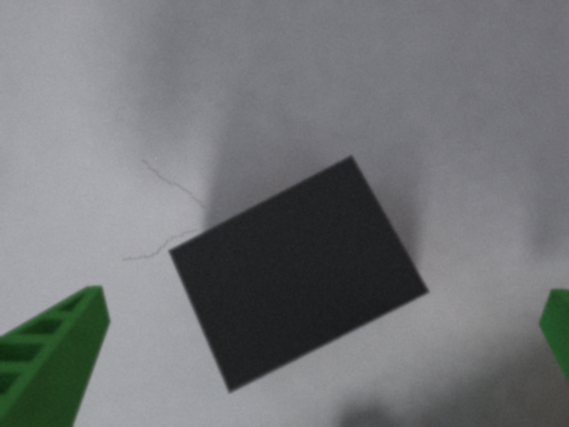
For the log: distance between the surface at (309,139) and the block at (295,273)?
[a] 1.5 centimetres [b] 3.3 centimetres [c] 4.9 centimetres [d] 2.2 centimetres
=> [c] 4.9 centimetres
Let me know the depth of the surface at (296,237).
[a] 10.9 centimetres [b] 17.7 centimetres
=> [a] 10.9 centimetres
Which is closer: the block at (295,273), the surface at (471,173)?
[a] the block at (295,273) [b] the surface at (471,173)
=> [a] the block at (295,273)
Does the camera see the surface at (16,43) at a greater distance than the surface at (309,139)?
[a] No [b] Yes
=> [b] Yes
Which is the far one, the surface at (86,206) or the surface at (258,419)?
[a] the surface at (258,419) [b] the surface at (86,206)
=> [b] the surface at (86,206)
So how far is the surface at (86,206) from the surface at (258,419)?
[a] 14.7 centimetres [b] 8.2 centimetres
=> [b] 8.2 centimetres
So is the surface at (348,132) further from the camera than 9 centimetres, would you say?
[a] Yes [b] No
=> [a] Yes
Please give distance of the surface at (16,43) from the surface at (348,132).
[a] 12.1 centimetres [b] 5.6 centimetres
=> [a] 12.1 centimetres
